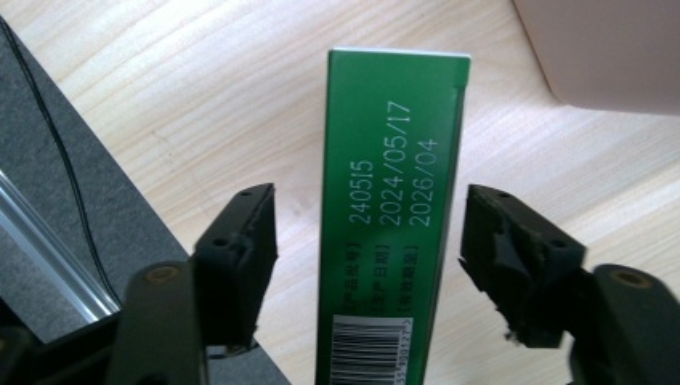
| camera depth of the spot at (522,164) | 222 mm |
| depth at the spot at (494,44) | 201 mm |
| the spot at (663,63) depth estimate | 130 mm |
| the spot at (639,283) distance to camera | 65 mm |
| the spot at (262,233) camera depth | 88 mm |
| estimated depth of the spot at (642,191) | 231 mm |
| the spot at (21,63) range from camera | 773 mm |
